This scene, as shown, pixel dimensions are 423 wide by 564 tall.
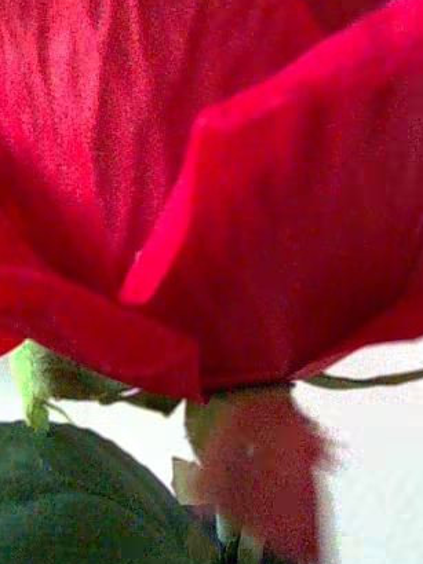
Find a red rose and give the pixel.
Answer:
(189, 127)

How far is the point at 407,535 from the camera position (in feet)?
0.50

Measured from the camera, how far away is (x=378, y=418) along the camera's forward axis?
161 millimetres

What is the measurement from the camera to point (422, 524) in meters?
0.15

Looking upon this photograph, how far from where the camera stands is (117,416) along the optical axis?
7.42 inches

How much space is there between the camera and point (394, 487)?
0.16 meters

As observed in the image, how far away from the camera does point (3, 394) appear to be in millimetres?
205

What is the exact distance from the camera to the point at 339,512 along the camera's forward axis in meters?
0.16

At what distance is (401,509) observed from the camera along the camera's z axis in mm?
154
